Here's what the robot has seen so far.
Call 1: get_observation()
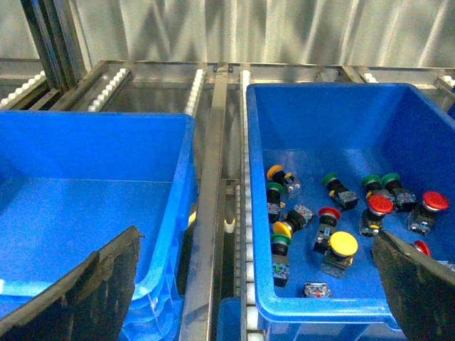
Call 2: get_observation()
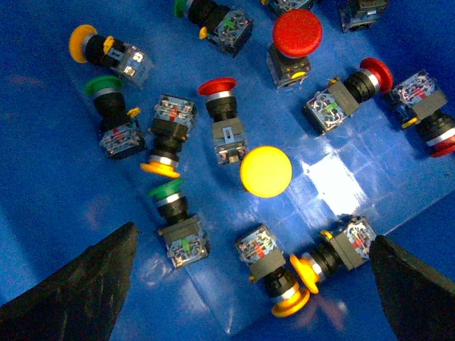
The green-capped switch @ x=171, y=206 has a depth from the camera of 0.260 m.
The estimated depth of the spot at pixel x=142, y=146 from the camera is 0.281 m.
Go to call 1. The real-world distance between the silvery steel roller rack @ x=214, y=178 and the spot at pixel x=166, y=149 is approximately 0.108 m.
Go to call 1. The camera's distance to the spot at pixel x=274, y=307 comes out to 0.262 m.
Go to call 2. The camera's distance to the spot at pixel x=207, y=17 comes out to 0.275 m.
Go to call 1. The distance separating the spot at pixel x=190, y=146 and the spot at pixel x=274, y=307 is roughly 0.264 m.
